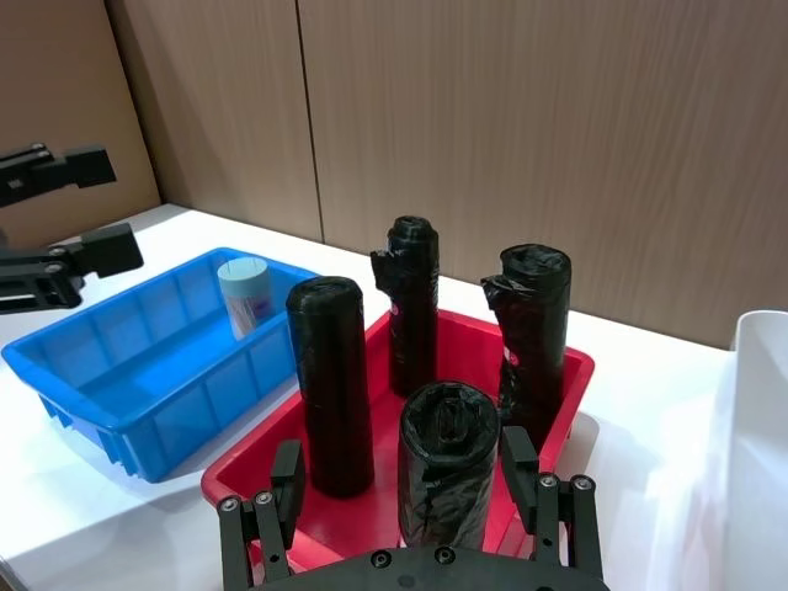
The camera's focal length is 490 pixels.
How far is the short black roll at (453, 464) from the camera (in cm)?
19.4
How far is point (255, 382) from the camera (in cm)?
43.0
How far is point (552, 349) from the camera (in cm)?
33.0
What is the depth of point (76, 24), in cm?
71.3
